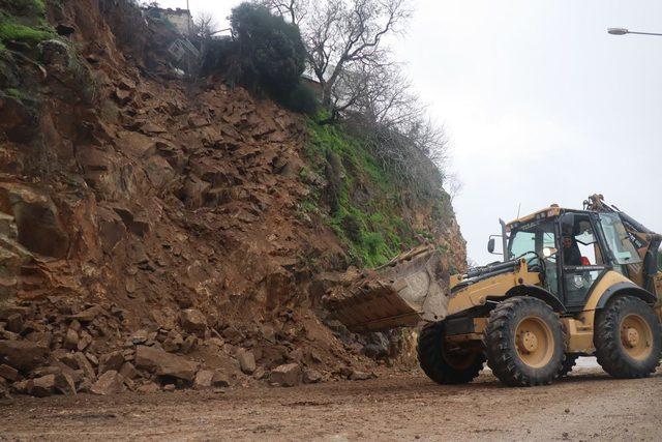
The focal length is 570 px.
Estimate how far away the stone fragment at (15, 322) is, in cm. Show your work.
Edges: (16, 313), (16, 332)
Real span: about 27.2 cm
Span in the image = 332 - 313 = 19 px
Depth = focal length * real span / span in the image = 570 * 27.2 / 19 = 816.0 cm
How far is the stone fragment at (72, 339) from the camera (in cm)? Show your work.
Edges: (71, 328), (71, 350)
Real span: about 31.6 cm
Span in the image = 350 - 328 = 22 px
Depth = focal length * real span / span in the image = 570 * 31.6 / 22 = 818.7 cm
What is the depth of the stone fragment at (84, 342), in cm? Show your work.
Edges: (83, 330), (83, 350)
Real span: about 30.0 cm
Span in the image = 350 - 330 = 20 px
Depth = focal length * real span / span in the image = 570 * 30.0 / 20 = 855.0 cm
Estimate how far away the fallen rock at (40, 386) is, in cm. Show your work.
Edges: (29, 384), (55, 384)
Real span: about 32.3 cm
Span in the image = 55 - 29 = 26 px
Depth = focal length * real span / span in the image = 570 * 32.3 / 26 = 708.1 cm
